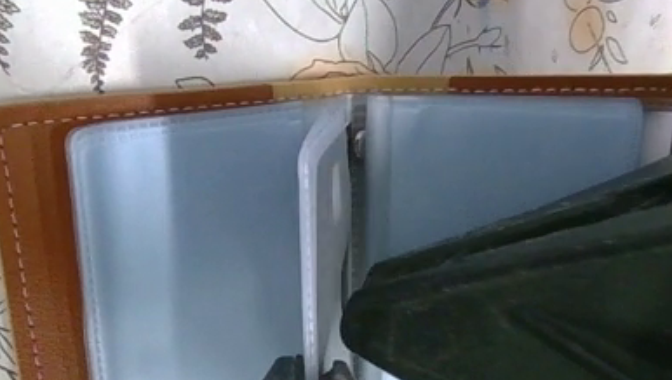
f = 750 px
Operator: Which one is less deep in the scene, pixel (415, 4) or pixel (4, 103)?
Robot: pixel (4, 103)
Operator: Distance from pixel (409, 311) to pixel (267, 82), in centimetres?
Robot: 5.9cm
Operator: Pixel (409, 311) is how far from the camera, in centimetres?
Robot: 13.9cm
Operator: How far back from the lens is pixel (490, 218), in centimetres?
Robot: 17.9cm
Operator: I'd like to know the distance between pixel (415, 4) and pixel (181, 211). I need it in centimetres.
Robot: 7.4cm
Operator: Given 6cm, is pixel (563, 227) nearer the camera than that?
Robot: no
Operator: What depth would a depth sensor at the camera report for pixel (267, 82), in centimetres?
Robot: 16.4cm
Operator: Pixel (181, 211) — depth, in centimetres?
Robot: 14.9cm
